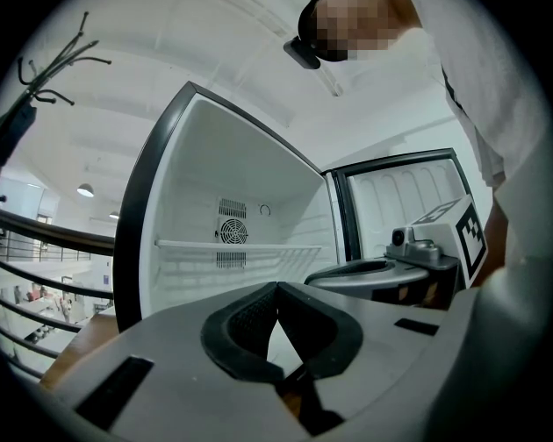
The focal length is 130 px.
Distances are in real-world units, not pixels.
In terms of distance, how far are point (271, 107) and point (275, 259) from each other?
2.59 meters

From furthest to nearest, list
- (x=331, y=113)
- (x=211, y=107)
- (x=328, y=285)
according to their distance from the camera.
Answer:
(x=331, y=113) → (x=211, y=107) → (x=328, y=285)

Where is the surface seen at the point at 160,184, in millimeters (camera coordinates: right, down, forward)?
(-116, -36, 104)

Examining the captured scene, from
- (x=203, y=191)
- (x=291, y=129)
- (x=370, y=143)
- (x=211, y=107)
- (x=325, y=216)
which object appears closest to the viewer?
(x=211, y=107)

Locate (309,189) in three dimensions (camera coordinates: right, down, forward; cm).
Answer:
(11.4, -10.8, 44.5)

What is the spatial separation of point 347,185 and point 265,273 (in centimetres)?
38.8

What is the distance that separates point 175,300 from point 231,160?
0.35 meters

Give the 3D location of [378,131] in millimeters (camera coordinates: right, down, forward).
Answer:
(1452, -1275, 1377)

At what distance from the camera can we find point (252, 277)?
1.275ft

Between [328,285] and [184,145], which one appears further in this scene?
[184,145]

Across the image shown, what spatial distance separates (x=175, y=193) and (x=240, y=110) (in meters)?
0.25

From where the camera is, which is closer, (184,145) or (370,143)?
(184,145)

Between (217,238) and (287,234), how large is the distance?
0.807 ft

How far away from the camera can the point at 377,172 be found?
1.100 ft

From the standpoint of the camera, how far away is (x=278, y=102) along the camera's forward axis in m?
1.82

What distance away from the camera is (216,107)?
16.7cm

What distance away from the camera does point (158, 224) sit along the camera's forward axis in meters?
0.12

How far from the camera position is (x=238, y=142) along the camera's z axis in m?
0.24

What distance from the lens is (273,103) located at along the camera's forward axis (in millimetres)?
1847

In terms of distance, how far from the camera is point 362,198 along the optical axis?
0.35m

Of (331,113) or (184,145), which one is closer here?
(184,145)

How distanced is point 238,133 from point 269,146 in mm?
72

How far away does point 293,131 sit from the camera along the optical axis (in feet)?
7.29
